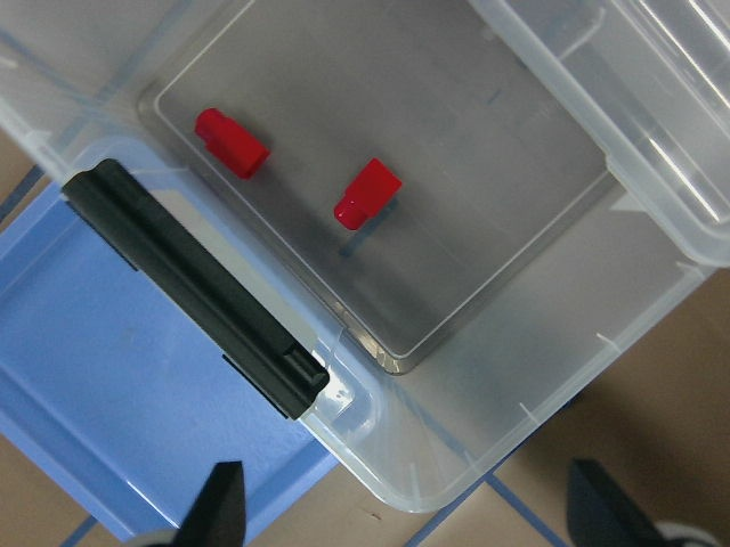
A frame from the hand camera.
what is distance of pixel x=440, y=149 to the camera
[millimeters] About 454 mm.
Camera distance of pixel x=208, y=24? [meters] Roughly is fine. About 0.44 m.
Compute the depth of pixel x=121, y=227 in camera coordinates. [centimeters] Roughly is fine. About 29 cm.
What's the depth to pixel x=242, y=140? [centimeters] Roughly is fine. About 42 cm.
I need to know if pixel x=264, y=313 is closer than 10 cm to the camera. No.
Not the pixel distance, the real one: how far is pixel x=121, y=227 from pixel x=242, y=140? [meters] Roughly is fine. About 0.15 m.
